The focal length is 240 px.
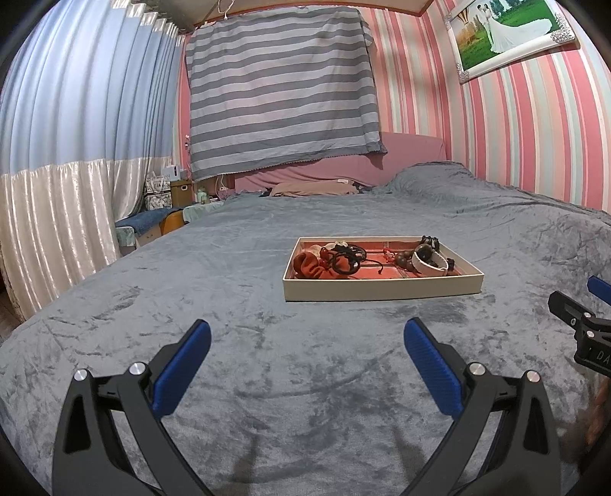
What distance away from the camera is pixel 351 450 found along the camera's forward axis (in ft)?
0.41

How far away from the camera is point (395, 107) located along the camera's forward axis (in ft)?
6.05

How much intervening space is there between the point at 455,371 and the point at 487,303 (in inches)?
12.85

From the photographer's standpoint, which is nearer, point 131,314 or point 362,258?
point 131,314

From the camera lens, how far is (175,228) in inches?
71.26

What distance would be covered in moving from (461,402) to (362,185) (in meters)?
2.03

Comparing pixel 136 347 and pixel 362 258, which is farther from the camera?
pixel 362 258

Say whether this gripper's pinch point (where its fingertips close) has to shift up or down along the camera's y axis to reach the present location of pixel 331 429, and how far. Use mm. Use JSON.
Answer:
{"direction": "down", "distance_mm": 107}

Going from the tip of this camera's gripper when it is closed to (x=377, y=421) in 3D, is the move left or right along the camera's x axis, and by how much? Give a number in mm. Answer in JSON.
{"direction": "right", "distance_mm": 58}

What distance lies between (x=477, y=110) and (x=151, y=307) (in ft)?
7.23

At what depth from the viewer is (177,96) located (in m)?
1.82

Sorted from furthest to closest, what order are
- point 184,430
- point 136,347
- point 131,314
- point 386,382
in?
point 131,314 → point 136,347 → point 386,382 → point 184,430

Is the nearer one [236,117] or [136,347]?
[136,347]

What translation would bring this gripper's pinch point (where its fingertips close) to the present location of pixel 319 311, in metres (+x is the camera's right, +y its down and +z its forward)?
(0.018, 0.048, 0.184)

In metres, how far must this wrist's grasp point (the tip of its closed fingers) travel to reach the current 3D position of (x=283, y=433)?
0.11

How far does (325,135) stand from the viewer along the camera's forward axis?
1837 millimetres

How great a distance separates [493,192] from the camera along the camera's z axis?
29.93 inches

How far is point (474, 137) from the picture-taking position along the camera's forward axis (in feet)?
4.50

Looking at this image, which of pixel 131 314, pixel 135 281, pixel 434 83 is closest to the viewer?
pixel 131 314

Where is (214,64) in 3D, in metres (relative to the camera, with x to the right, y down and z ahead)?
(-0.881, -1.789, 1.603)

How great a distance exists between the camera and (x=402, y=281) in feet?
1.04

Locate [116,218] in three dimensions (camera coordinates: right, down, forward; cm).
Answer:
(-162.0, -26.8, 150.8)

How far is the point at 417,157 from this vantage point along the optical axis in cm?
185.7

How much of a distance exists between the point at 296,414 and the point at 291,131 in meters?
2.03

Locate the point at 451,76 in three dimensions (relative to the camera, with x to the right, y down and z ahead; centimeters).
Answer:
(133.7, -159.9, 140.3)

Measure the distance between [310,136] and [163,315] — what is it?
189.1 centimetres

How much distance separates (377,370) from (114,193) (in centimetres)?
212.0
